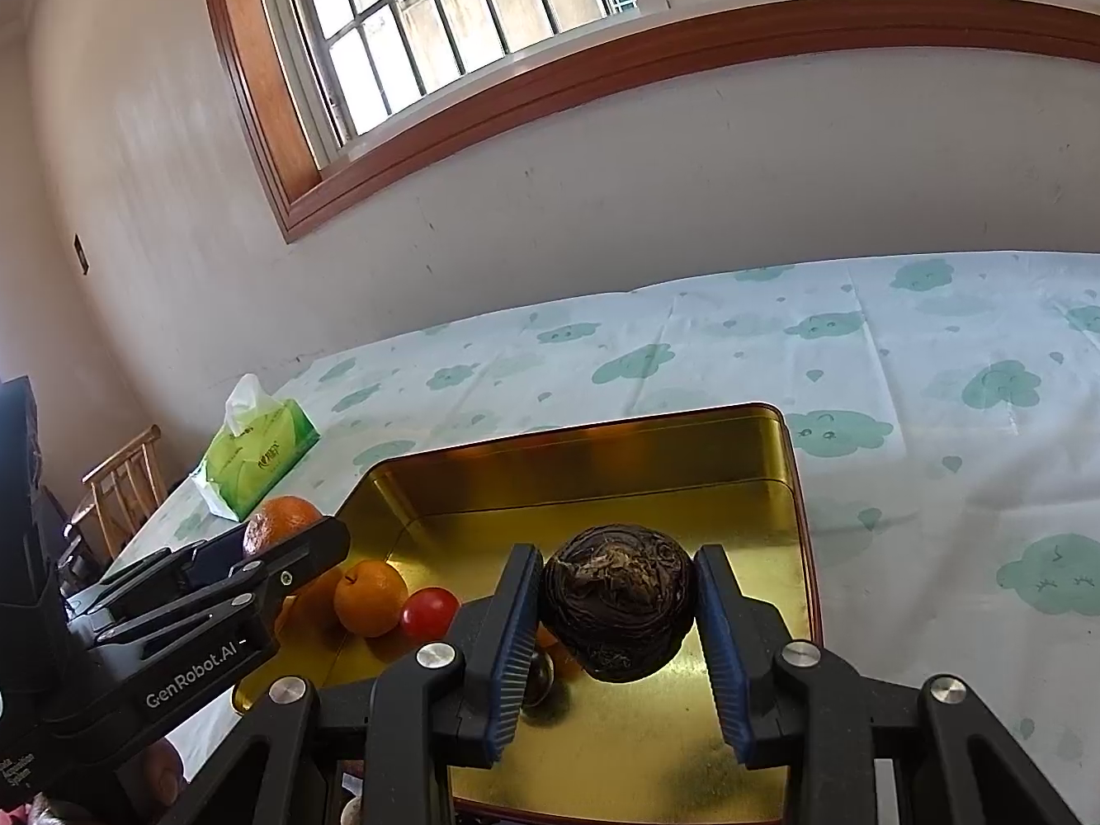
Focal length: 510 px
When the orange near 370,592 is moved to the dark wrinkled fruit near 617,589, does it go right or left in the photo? Right.
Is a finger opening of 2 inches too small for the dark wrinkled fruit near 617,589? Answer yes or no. No.
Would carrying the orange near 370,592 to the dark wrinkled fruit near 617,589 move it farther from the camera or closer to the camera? Closer.
